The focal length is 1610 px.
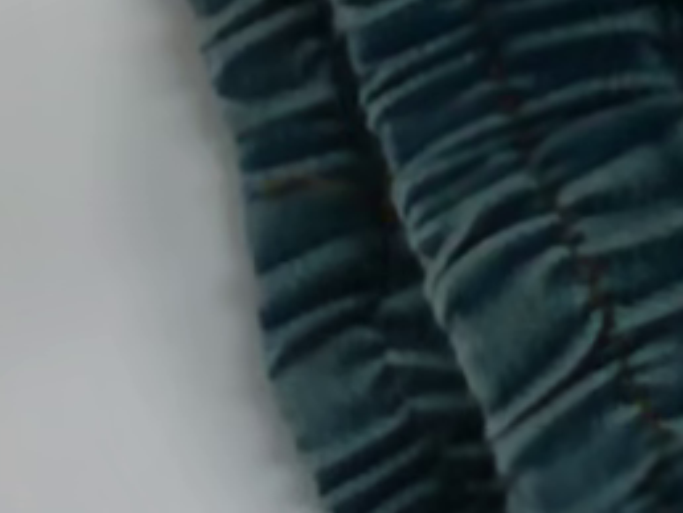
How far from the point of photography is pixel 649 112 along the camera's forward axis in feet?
0.586

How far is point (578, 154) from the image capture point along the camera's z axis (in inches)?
6.98

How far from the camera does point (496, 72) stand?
18.2 centimetres

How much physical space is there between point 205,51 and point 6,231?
3.2 centimetres

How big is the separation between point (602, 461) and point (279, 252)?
1.81 inches

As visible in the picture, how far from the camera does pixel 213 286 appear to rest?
194 millimetres

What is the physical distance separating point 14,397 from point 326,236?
0.042m

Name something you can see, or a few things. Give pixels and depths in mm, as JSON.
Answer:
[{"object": "waistband", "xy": [530, 271], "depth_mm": 174}]

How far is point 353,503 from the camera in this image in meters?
0.187

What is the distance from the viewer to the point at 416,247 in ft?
0.591

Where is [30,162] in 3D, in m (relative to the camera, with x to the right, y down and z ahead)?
(-0.038, -0.011, 0.197)

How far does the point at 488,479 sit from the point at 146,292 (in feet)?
0.153

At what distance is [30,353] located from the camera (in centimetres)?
19.5

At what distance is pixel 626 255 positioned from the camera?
0.171m

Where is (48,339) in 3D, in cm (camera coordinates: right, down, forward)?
(-3.5, 1.0, 19.5)
